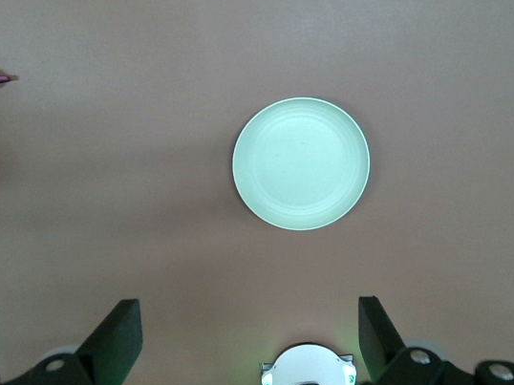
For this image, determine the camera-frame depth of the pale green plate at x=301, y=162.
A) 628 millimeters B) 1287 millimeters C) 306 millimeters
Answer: A)
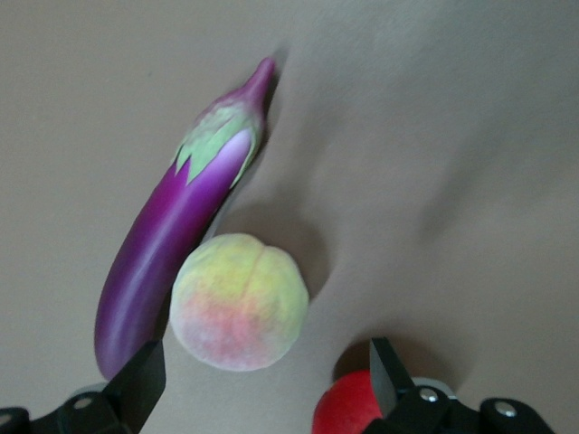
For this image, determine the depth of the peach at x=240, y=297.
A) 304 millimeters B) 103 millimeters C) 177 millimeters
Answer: C)
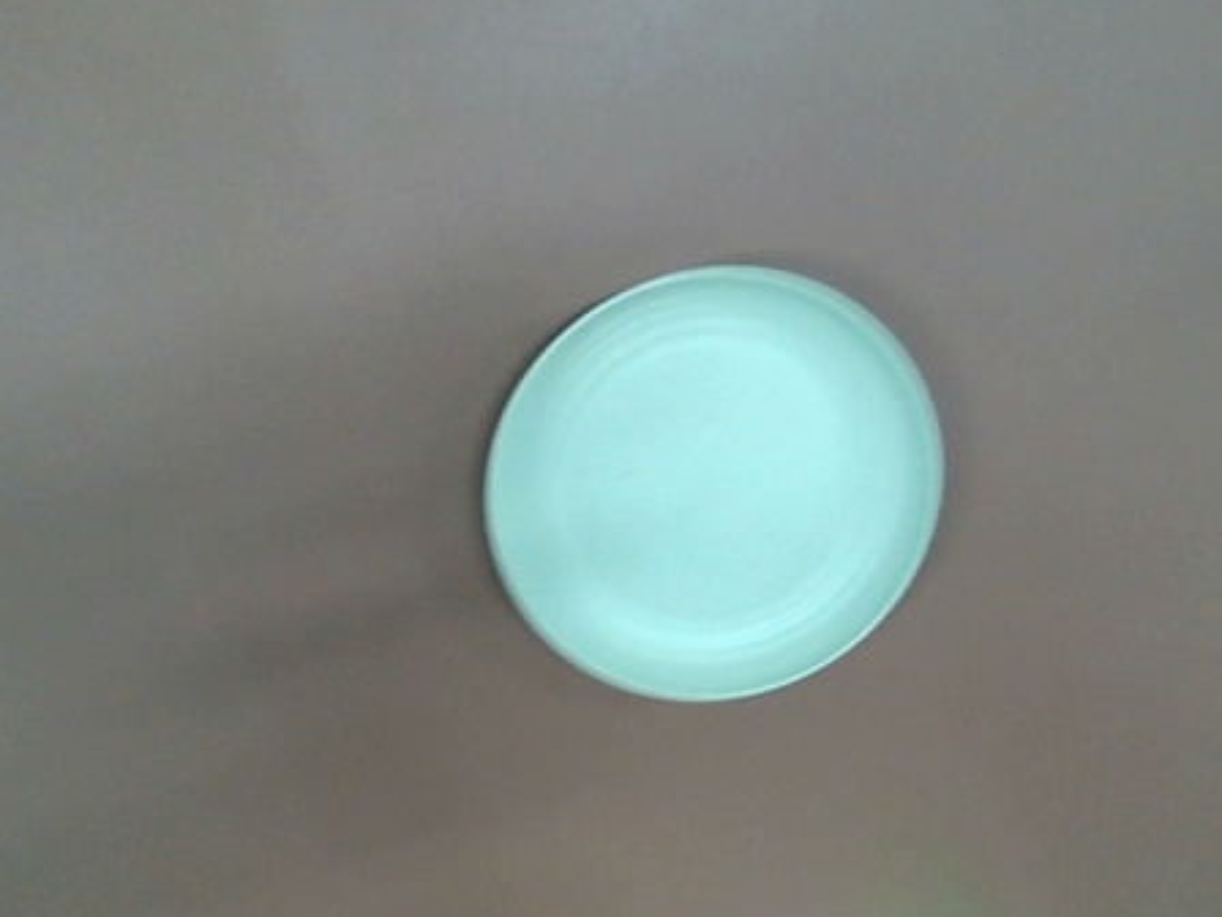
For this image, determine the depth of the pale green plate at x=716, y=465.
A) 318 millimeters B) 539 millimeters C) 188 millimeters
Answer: B)
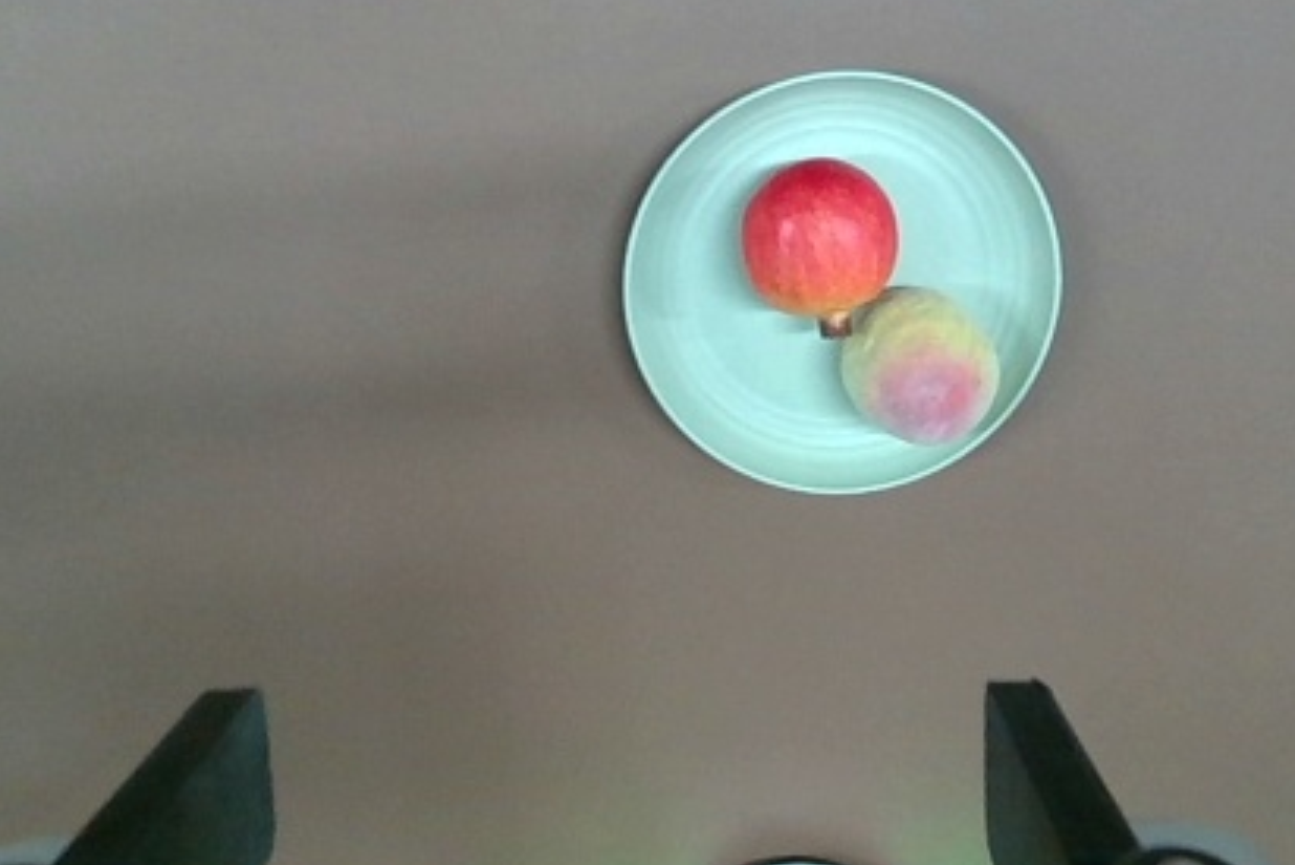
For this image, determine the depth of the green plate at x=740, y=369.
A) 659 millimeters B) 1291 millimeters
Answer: A)
